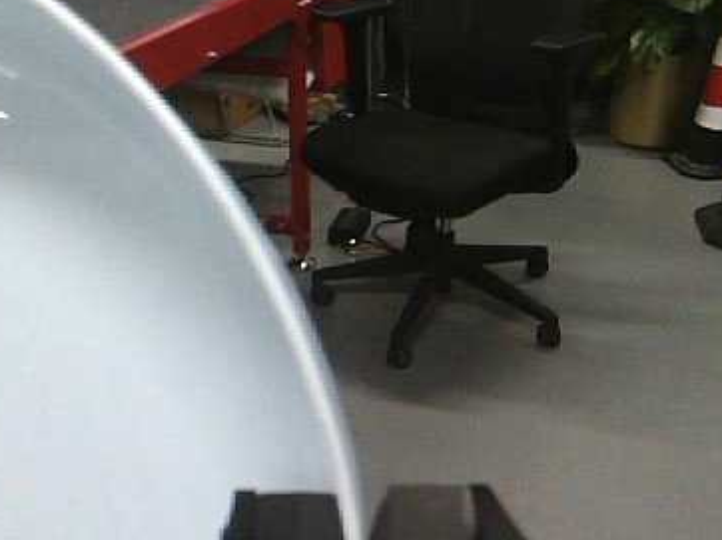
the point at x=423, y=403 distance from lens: 209cm.
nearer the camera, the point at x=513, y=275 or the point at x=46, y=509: The point at x=46, y=509.
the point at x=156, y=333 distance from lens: 15cm.
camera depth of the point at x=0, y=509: 15cm.
